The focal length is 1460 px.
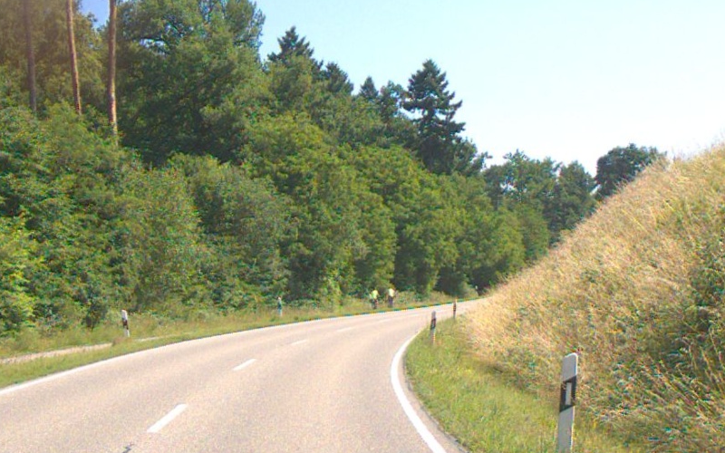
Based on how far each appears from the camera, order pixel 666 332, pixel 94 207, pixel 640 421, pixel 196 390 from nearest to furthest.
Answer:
pixel 640 421 < pixel 666 332 < pixel 196 390 < pixel 94 207

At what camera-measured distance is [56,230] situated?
186 feet

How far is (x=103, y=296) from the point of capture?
59714 millimetres

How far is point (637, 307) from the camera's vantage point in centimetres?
2132

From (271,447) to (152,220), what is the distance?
56.8 metres

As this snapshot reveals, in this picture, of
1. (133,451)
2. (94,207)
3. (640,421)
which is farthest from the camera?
(94,207)

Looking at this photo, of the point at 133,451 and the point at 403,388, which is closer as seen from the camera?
the point at 133,451

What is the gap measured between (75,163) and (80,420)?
149 ft

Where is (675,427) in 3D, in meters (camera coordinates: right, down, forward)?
(3.08, 1.89, 14.52)

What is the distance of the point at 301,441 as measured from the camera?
14.9 metres

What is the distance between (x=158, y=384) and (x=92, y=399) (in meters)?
3.40

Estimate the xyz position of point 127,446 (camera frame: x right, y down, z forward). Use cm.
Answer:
(-232, 207, 1429)

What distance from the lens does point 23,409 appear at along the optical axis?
59.6 feet

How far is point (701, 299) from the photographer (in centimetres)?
1780

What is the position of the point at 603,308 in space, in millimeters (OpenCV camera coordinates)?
(3863, 1262, 23715)

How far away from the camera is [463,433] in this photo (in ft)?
51.3

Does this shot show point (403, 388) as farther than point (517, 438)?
Yes

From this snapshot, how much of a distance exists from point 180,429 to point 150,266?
50951mm

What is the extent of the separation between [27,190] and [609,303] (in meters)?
36.8

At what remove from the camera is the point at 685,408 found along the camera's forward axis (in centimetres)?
1395

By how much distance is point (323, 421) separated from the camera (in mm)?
17363

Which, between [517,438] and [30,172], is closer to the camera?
[517,438]

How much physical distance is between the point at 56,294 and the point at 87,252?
2996 millimetres
